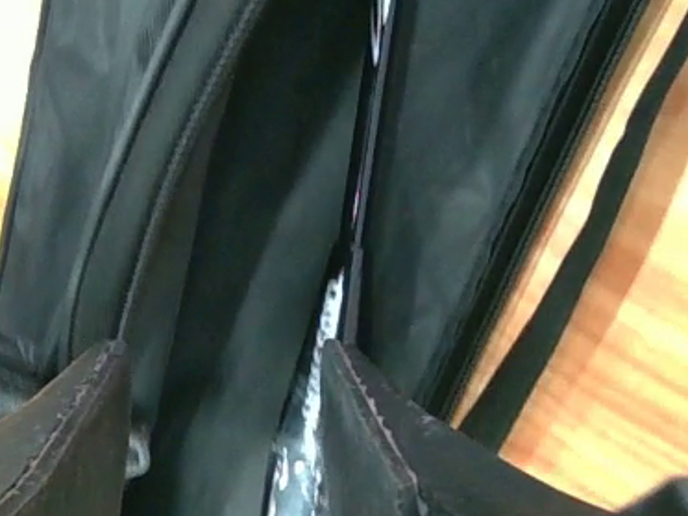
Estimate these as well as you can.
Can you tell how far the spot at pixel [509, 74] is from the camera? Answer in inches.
7.1 in
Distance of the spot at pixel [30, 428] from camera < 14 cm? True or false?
True
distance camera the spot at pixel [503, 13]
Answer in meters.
0.179 m
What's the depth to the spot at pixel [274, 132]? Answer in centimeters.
20.3 cm
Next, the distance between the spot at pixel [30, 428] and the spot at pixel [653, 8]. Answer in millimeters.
141 mm
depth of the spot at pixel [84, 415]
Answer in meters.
0.099 m
